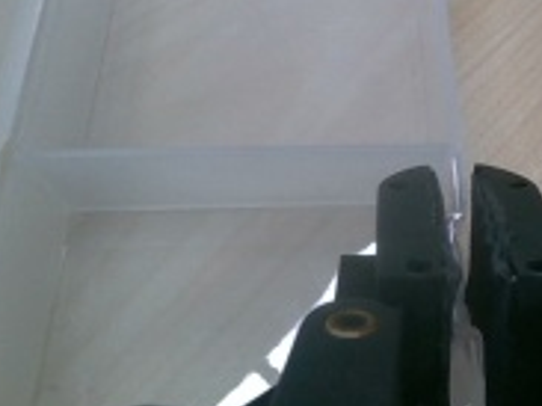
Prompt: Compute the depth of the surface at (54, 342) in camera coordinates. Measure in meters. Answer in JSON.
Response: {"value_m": 0.116}

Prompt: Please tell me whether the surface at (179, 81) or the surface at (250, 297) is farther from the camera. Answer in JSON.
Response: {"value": "surface at (179, 81)"}

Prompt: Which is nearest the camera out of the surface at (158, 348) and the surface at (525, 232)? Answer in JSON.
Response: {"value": "surface at (525, 232)"}

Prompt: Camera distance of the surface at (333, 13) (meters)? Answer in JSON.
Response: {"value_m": 0.141}

